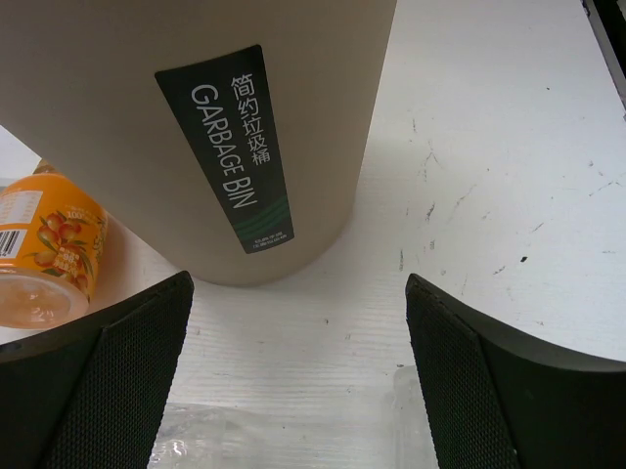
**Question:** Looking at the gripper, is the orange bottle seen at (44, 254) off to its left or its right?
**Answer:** Going by the photo, left.

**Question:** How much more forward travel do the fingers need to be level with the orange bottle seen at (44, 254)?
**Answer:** Close to 3.9 cm.

